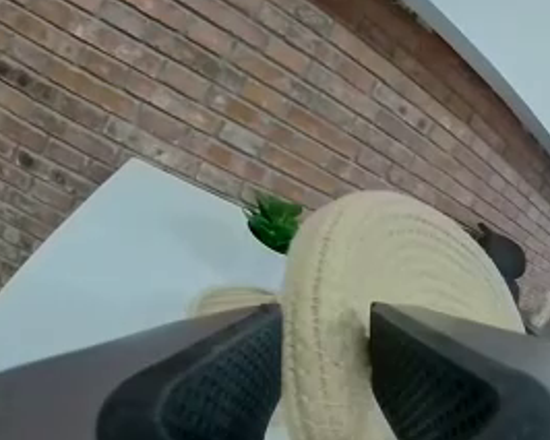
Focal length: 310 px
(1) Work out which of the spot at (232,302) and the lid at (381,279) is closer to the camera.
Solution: Going with the lid at (381,279).
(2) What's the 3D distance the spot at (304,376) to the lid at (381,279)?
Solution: About 5.0 centimeters, straight-line.
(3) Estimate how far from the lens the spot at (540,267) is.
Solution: I'd estimate 136.0 centimeters.
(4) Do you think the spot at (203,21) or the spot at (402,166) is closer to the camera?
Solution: The spot at (203,21), by the look of it.
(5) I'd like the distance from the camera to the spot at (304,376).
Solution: 11.2 centimeters or so.
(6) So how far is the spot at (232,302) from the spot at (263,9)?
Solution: 64.0 centimeters or so.
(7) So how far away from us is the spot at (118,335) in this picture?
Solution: Roughly 34.9 centimeters from the viewpoint.
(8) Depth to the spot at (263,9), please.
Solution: Its depth is about 63.2 centimeters.
